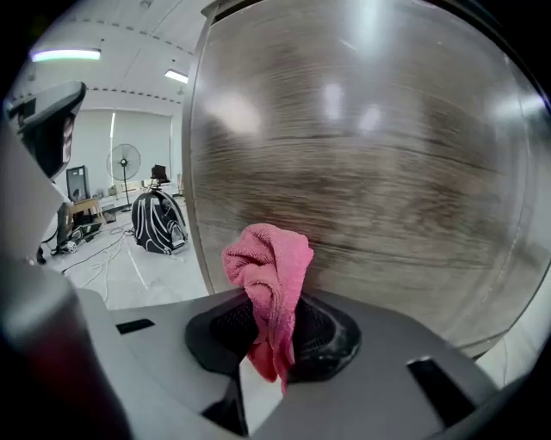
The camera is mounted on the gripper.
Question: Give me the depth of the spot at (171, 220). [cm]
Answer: about 67.6 centimetres

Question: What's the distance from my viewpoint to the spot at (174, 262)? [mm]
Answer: about 638 millimetres

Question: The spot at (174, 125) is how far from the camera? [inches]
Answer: about 109.1 inches

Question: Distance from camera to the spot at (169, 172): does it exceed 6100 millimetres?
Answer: nope

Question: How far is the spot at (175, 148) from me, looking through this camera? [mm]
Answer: about 3025 millimetres

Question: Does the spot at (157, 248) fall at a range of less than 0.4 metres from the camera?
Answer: nope

